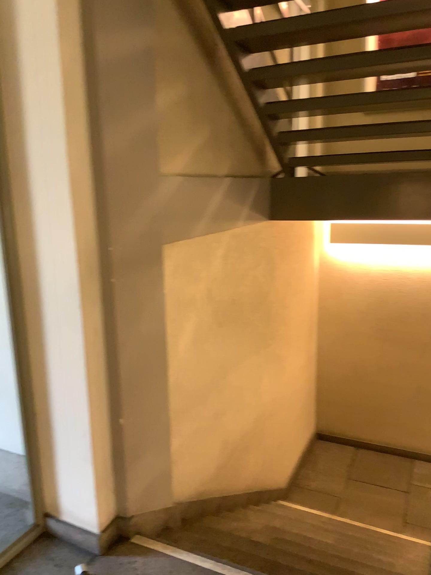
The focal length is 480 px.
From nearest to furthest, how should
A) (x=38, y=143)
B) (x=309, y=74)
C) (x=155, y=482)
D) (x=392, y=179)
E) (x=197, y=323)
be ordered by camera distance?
1. (x=38, y=143)
2. (x=155, y=482)
3. (x=309, y=74)
4. (x=197, y=323)
5. (x=392, y=179)

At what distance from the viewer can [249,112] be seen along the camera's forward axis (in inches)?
133

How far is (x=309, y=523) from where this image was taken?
369cm

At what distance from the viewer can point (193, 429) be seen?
3.27m

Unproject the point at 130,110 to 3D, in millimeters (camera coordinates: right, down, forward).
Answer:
(-409, -828, 2312)

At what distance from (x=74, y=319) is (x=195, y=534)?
1.54 metres

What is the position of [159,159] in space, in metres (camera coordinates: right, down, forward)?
(-0.31, -0.68, 2.67)

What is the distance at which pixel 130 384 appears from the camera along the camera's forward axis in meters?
2.51

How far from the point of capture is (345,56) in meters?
2.79

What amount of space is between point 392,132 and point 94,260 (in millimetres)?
2357

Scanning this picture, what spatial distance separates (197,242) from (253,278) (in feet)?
3.27

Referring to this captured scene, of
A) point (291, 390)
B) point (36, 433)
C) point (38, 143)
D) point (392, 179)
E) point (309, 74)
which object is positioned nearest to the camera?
point (38, 143)

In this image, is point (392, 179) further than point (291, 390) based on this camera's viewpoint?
No

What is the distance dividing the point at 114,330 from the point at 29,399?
1.98 ft

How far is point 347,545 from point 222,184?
2594 millimetres

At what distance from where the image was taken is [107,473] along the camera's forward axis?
2369mm

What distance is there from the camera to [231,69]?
3.14 m

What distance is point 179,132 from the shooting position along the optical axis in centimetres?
286

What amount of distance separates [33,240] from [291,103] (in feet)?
6.55

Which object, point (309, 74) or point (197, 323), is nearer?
point (309, 74)

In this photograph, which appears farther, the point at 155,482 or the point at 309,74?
the point at 309,74

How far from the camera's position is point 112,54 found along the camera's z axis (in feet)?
6.76

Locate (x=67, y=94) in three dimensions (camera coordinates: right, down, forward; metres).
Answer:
(-0.61, -0.78, 1.98)
